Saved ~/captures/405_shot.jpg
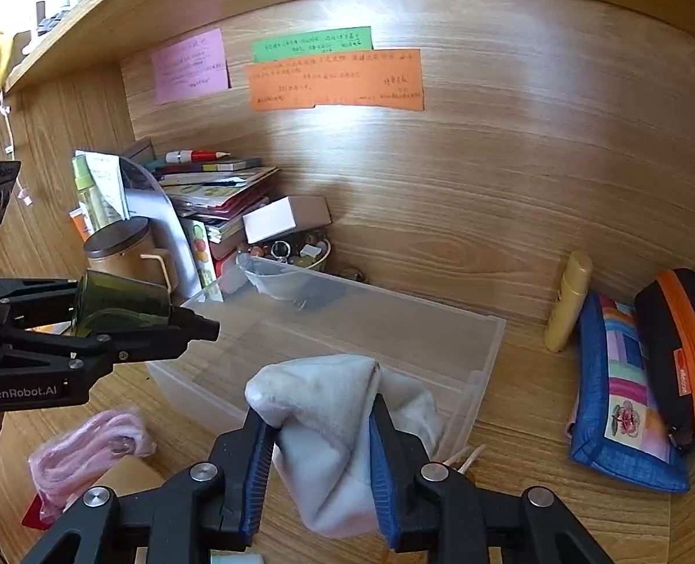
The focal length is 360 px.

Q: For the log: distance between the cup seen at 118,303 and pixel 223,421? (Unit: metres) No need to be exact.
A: The actual distance between the cup seen at 118,303 and pixel 223,421 is close to 0.11 m.
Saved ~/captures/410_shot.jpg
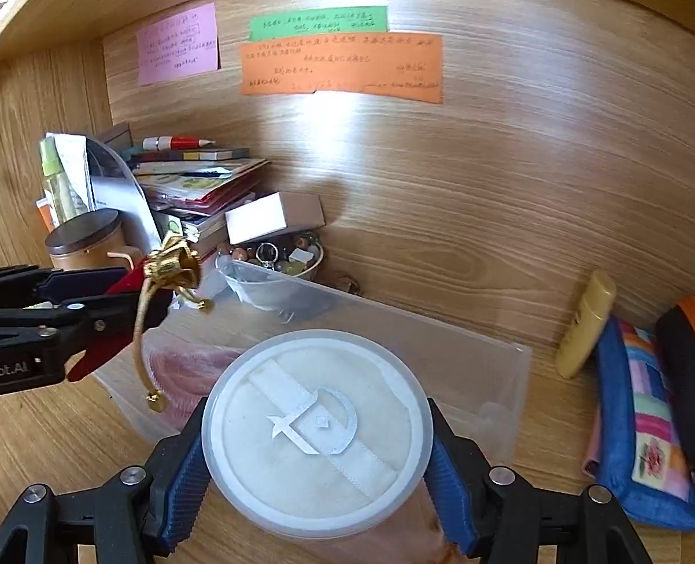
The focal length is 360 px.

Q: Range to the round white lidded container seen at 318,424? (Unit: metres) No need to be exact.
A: The round white lidded container seen at 318,424 is at a depth of 0.09 m.
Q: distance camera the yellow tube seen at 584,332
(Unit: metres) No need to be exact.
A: Measured from the camera, the yellow tube seen at 584,332 is 0.26 m away.
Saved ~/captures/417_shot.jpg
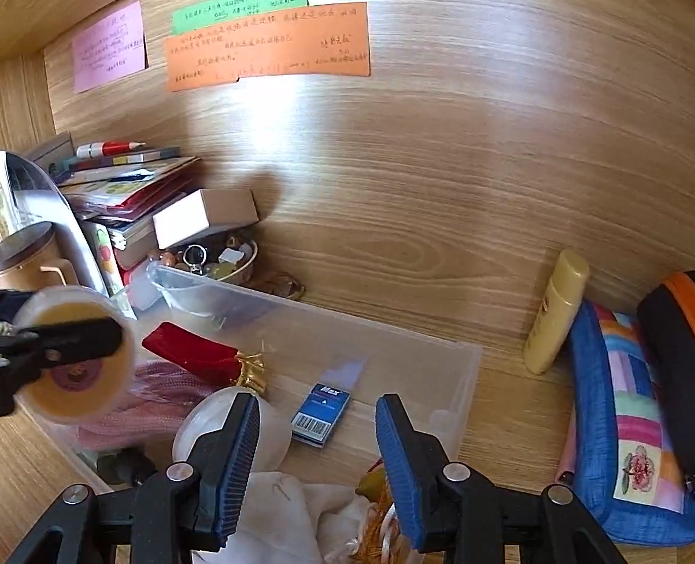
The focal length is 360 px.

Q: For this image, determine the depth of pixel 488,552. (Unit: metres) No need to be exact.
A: From the lens, pixel 488,552 is about 0.05 m away.
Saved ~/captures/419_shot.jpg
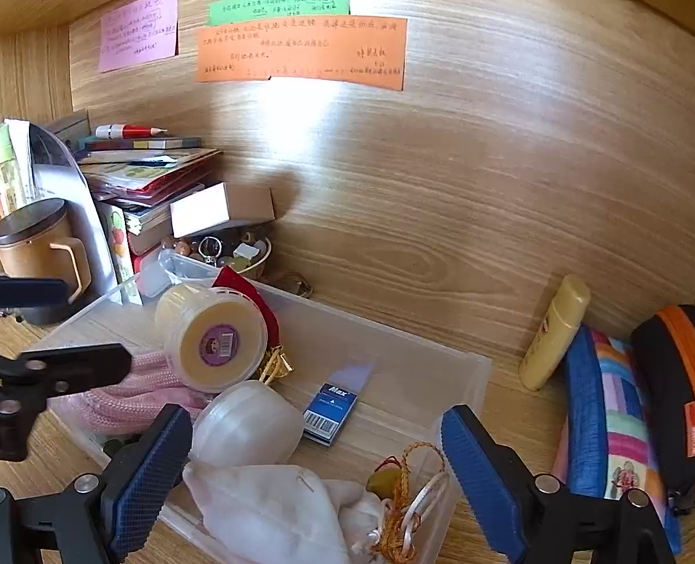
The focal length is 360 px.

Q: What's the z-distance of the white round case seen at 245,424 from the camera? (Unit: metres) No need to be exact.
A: The range from the camera to the white round case seen at 245,424 is 0.16 m.
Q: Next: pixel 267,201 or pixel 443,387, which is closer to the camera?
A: Looking at pixel 267,201 and pixel 443,387, what sits nearer the lens is pixel 443,387.
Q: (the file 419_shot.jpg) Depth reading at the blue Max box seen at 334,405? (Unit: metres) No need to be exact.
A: The blue Max box seen at 334,405 sits 0.24 m from the camera.
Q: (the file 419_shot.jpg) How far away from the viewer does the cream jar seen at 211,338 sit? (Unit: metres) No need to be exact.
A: The depth of the cream jar seen at 211,338 is 0.20 m.
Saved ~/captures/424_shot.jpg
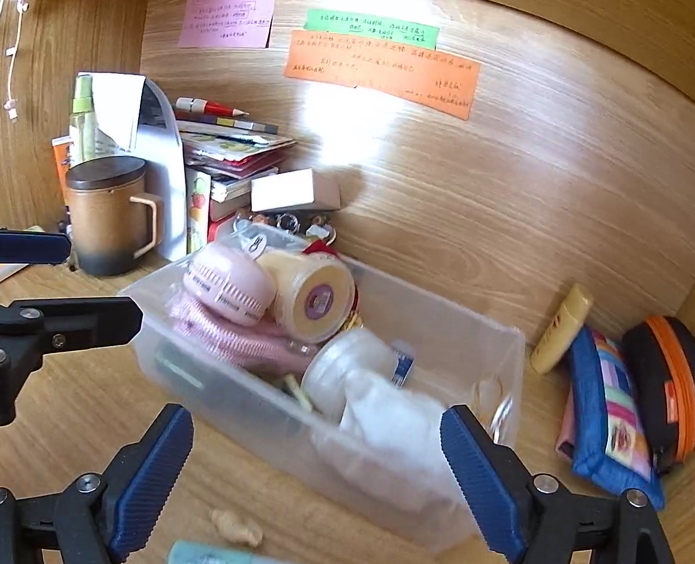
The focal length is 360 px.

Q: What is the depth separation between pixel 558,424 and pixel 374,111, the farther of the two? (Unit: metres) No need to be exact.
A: Relative to the camera, pixel 374,111 is deeper than pixel 558,424 by 0.06 m.
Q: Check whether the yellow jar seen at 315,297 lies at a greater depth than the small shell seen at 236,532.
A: Yes.
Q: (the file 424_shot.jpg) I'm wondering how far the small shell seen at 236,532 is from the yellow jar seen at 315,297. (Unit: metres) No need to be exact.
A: Measured in 3D, the distance from the yellow jar seen at 315,297 to the small shell seen at 236,532 is 0.17 m.
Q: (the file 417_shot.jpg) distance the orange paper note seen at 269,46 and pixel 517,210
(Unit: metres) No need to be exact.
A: Between the orange paper note seen at 269,46 and pixel 517,210, the distance is 0.24 m.
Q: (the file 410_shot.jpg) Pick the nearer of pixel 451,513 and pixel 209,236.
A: For pixel 451,513 versus pixel 209,236, closer to the camera is pixel 451,513.
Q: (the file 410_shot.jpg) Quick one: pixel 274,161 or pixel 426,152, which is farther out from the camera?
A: Between pixel 426,152 and pixel 274,161, the more distant from the lens is pixel 274,161.
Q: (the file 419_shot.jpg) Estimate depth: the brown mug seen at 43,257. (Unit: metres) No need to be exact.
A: The camera is separated from the brown mug seen at 43,257 by 0.25 m.
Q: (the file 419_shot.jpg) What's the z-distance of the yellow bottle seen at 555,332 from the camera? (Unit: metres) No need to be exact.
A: The depth at the yellow bottle seen at 555,332 is 0.25 m.
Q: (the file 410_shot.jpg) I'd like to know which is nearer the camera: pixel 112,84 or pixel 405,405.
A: Looking at pixel 112,84 and pixel 405,405, the camera sits closer to pixel 405,405.
